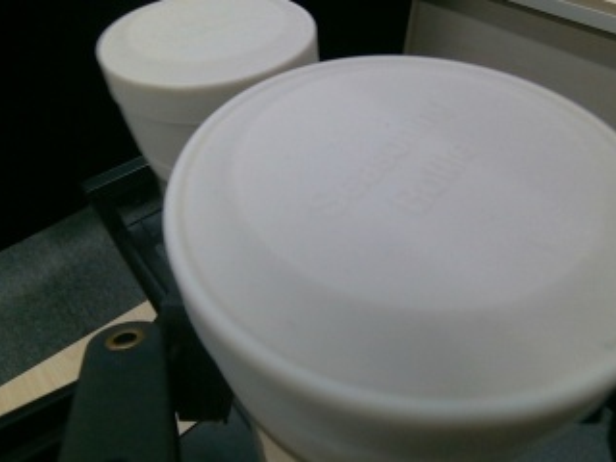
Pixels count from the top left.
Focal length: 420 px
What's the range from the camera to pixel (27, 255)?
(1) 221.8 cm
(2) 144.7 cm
2
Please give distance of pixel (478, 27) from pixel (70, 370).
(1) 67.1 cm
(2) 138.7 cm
2
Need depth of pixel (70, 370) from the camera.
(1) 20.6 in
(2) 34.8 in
1
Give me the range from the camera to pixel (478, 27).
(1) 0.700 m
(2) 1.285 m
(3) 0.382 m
2
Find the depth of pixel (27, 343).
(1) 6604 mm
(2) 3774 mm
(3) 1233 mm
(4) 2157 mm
3
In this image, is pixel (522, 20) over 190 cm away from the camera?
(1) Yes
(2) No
2
